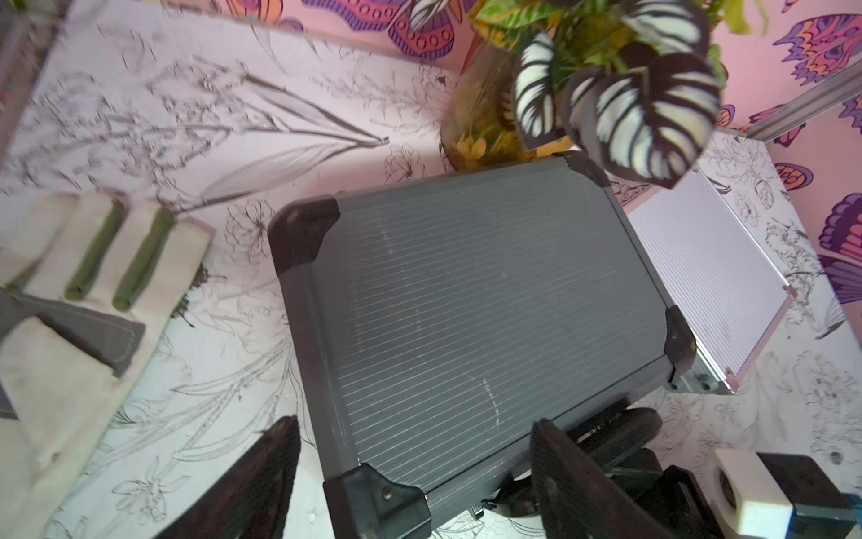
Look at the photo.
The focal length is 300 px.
Right now, the smaller silvery-pink case located at column 709, row 280 is 43.6 centimetres from the gripper tips.
